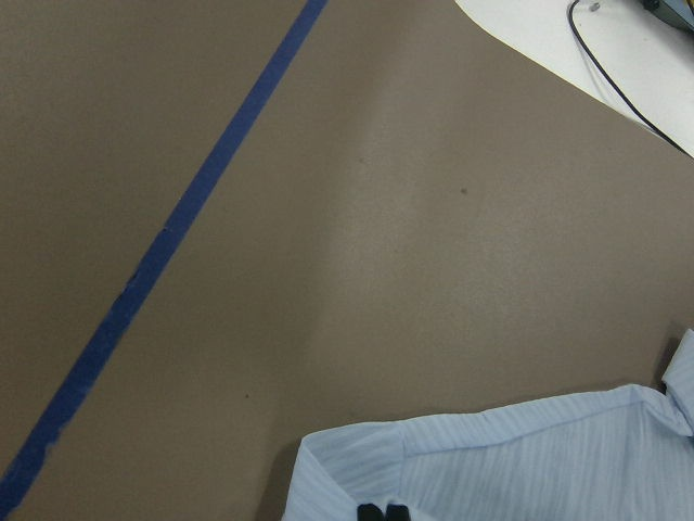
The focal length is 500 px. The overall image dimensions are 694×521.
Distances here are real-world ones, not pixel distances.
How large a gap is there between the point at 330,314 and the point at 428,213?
0.079m

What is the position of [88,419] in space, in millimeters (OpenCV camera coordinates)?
(-100, 60, 193)

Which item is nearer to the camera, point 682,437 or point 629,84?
point 682,437

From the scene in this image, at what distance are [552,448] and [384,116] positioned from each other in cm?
19.2

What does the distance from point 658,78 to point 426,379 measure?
1.576 feet

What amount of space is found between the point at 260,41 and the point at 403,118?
8.8 centimetres

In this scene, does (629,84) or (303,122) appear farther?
(629,84)

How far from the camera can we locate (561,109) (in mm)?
322

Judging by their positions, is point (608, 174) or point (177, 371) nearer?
point (177, 371)

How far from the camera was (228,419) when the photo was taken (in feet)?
0.683

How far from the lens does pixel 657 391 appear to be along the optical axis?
274 millimetres

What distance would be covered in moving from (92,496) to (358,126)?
0.680 ft

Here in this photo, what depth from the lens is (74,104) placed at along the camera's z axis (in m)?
0.229

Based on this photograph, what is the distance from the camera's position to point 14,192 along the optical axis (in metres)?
0.211

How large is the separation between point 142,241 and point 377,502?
15.1 centimetres

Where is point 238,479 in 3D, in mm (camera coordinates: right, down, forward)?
(-44, 87, 202)

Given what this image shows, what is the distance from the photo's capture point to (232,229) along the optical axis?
23.4 centimetres

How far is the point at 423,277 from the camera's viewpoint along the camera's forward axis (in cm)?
25.5

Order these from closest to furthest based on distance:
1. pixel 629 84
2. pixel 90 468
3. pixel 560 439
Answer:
pixel 90 468
pixel 560 439
pixel 629 84

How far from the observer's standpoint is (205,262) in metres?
0.225

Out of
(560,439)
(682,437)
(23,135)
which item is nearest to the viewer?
(23,135)

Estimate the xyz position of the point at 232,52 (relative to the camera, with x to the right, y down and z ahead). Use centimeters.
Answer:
(-6.0, -11.0, 26.3)

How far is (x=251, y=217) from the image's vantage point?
0.780ft
